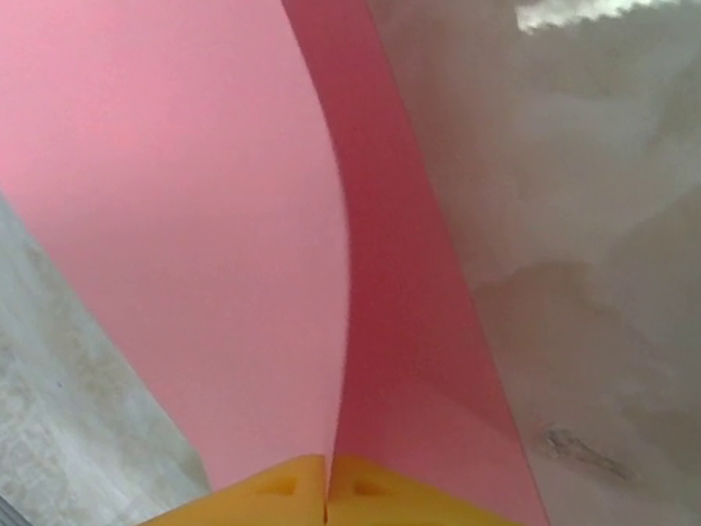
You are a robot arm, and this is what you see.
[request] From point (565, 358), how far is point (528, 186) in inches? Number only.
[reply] 1.0
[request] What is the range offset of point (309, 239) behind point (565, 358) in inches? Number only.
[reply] 0.9
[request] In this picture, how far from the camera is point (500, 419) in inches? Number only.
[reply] 3.9
